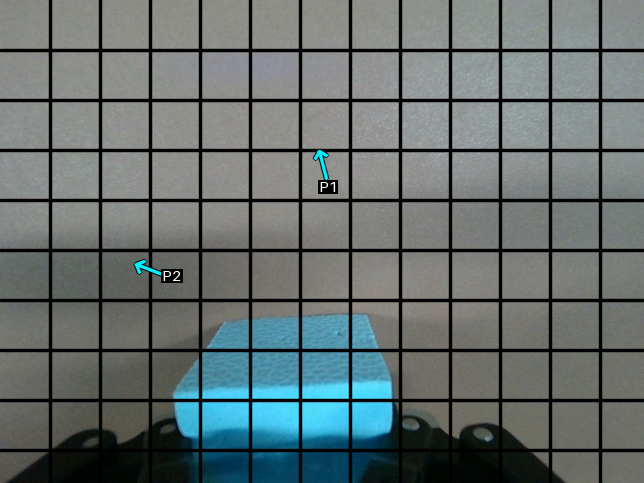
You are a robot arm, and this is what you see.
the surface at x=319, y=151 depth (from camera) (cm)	15.2
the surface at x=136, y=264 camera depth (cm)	15.5
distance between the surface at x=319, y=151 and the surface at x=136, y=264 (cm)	8.6
